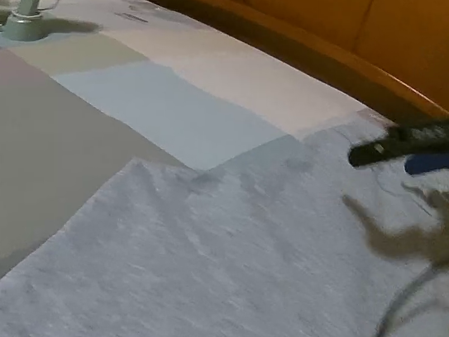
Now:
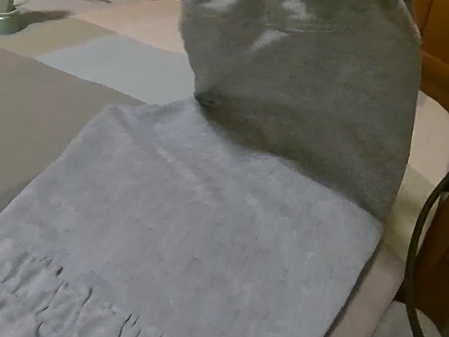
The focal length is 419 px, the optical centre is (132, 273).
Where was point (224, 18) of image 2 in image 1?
moved
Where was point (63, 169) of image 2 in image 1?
[64, 249]
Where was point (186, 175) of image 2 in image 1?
[222, 278]
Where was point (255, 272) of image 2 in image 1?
out of view
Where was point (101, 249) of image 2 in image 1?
out of view
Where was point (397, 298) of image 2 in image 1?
out of view
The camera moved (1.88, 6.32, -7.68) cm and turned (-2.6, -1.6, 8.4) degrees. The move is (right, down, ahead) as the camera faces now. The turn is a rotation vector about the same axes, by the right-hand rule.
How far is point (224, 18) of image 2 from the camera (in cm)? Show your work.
Same point in image 1: it moved, so can't triangulate
Depth ≈ 25.3 cm
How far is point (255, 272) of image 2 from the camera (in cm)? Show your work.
Same point in image 1: out of view, so can't triangulate
Depth ≈ 27.2 cm
